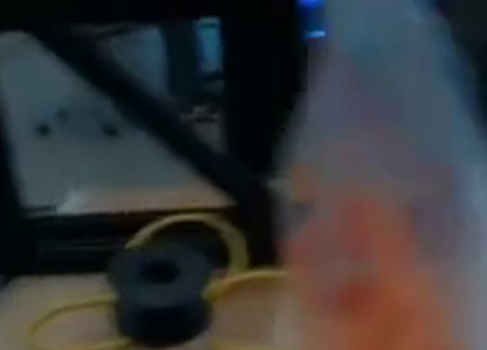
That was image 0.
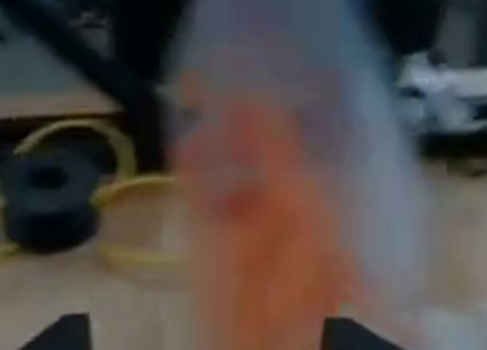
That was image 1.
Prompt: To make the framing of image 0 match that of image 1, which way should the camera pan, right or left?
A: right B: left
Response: A: right

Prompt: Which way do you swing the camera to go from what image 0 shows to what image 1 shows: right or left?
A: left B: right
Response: B: right

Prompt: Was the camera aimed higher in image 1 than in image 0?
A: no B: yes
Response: A: no

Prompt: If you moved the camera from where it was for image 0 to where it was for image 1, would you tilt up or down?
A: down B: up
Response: A: down

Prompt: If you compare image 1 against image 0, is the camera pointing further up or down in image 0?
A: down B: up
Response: B: up

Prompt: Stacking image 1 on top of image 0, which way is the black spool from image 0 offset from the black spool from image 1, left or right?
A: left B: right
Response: B: right

